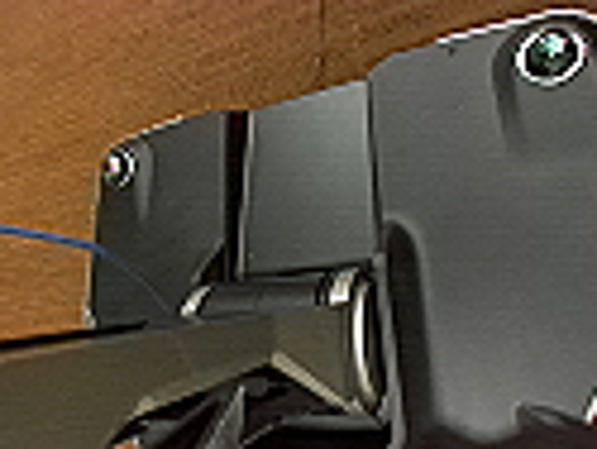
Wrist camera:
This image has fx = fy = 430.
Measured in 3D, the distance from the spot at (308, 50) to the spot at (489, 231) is 524 millimeters.
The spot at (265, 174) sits 549 millimeters from the camera.
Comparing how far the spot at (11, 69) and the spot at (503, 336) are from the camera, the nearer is the spot at (503, 336).
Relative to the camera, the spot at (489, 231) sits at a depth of 388 millimeters.
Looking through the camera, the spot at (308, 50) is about 773 millimeters away.
